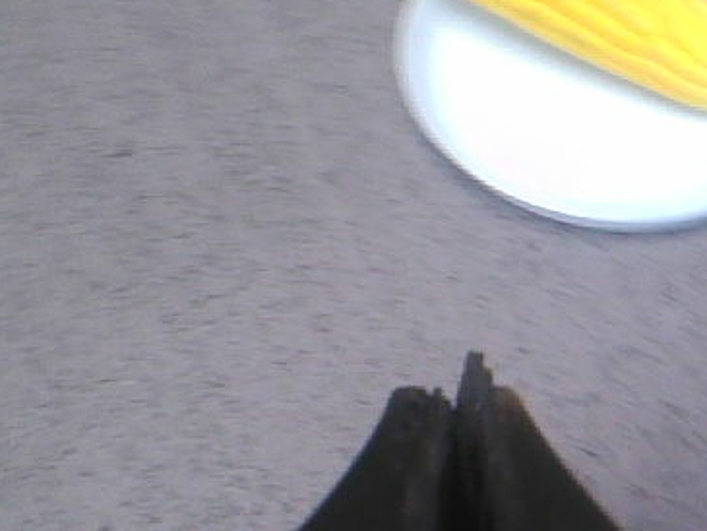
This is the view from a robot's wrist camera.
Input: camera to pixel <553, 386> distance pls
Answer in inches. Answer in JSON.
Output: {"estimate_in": 12.9}
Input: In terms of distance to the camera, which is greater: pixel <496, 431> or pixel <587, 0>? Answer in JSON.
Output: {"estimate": "pixel <587, 0>"}
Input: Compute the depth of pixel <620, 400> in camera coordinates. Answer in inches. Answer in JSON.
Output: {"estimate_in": 12.6}
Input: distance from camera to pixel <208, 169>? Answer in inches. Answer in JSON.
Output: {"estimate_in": 16.2}
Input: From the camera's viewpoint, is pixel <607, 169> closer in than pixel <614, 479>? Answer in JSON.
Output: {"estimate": false}
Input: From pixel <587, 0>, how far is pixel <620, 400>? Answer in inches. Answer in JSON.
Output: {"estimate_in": 6.1}
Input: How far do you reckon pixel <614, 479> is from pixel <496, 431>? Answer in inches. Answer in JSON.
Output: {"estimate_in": 8.6}
